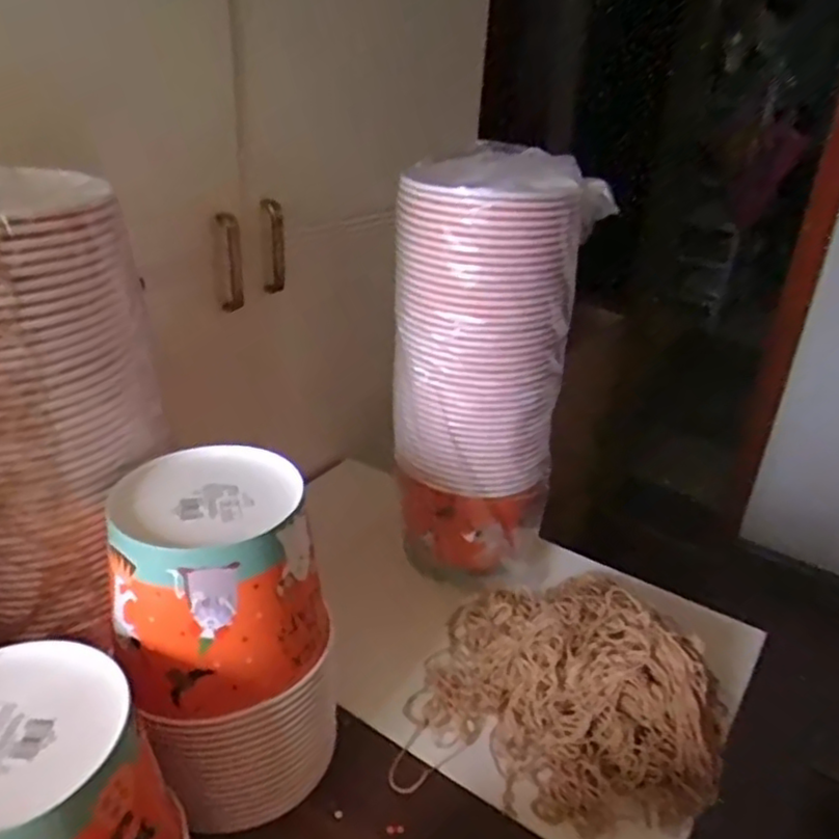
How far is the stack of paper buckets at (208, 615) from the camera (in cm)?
53.7
